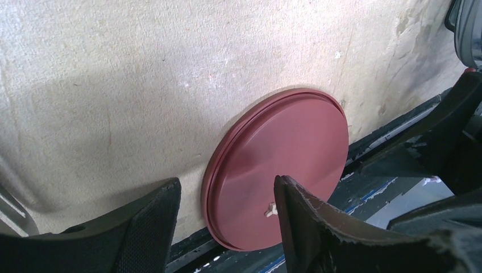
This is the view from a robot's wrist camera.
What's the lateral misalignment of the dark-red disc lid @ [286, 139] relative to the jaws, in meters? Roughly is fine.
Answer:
0.04 m to the right to line up with the dark-red disc lid @ [286, 139].
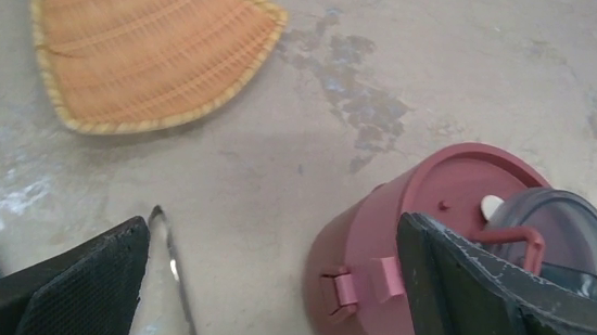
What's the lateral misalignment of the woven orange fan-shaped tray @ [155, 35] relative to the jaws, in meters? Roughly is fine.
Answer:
0.13 m to the left to line up with the woven orange fan-shaped tray @ [155, 35].
